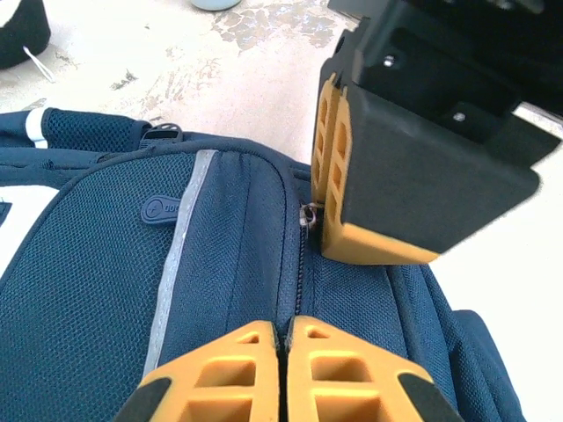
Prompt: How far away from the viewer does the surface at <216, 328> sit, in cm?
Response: 11.9

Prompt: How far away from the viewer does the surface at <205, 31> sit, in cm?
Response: 40.7

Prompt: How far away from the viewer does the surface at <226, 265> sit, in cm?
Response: 12.8

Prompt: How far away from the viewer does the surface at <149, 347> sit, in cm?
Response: 12.6

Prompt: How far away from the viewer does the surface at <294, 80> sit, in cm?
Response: 35.6

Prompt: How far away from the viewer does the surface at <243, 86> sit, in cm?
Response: 35.4

